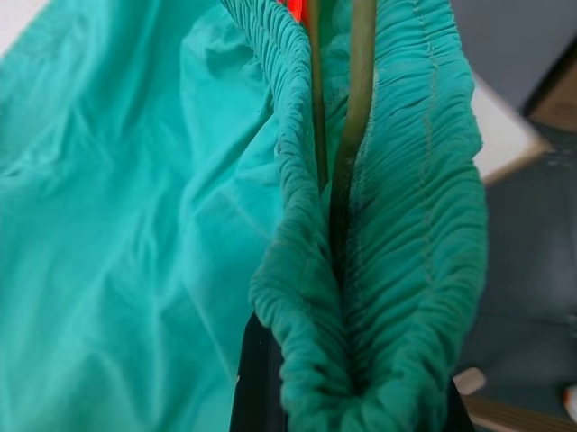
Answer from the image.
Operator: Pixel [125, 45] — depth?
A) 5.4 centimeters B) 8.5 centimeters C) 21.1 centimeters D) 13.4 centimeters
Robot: C)
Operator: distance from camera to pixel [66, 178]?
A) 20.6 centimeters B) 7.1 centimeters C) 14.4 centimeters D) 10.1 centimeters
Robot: A)
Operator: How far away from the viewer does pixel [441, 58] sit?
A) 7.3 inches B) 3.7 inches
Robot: B)
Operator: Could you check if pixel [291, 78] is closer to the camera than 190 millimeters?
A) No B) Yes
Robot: B)
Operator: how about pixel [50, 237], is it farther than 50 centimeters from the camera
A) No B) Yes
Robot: A)
